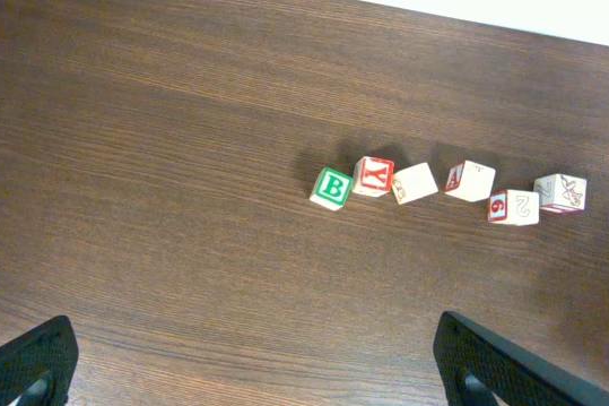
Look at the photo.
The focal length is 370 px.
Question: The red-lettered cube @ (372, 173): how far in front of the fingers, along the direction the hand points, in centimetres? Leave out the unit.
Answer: 25.8

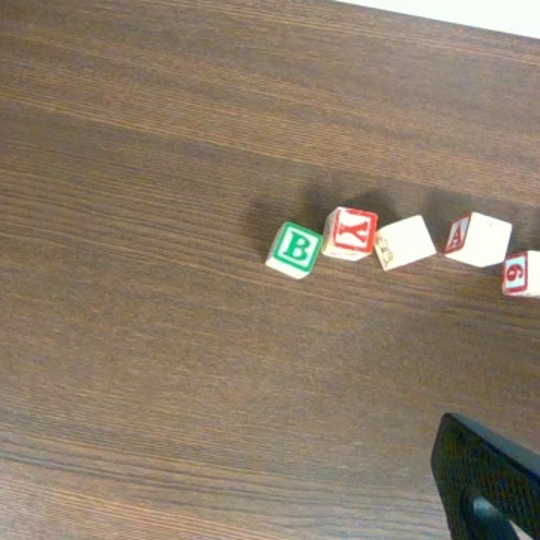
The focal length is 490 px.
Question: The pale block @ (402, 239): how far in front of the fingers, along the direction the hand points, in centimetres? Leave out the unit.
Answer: 25.6

